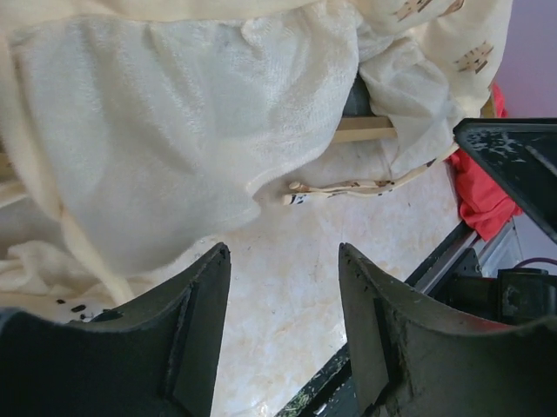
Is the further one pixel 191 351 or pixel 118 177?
pixel 118 177

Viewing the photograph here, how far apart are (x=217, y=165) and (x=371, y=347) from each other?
10.0 cm

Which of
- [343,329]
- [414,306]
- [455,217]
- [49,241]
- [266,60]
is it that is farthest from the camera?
[455,217]

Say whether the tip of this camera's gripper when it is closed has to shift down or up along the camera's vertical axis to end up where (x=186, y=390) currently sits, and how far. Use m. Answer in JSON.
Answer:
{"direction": "down", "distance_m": 0.027}

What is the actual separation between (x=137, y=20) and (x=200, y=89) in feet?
0.105

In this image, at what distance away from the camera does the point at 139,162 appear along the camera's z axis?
0.143 metres

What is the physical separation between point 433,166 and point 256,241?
0.348 metres

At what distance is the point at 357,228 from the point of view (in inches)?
15.72

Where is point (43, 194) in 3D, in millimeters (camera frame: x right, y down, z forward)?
(-100, -6, 140)

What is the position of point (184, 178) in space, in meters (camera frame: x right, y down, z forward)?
(-0.043, -0.013, 0.148)

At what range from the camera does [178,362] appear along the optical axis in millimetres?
80

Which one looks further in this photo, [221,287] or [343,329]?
[343,329]

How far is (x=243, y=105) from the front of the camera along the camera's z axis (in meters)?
0.172

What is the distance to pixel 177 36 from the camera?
0.130 meters

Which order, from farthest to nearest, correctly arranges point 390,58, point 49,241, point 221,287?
point 390,58 > point 49,241 > point 221,287

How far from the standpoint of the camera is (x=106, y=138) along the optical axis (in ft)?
0.453

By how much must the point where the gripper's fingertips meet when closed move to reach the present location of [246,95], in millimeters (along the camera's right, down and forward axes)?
(-19, -77, 23)

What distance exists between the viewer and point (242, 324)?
29.5 cm

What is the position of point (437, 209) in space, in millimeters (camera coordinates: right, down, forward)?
(237, 1, 520)

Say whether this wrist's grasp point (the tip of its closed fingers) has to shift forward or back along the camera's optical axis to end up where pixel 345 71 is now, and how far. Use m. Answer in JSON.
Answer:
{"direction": "forward", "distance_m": 0.037}

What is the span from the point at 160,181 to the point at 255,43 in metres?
0.081

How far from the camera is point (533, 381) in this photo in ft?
0.124

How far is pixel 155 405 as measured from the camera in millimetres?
72

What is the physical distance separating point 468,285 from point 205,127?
18.76 inches

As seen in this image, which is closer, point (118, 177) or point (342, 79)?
point (118, 177)

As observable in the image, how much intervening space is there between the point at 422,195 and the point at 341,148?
0.179m

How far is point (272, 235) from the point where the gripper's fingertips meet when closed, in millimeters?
174
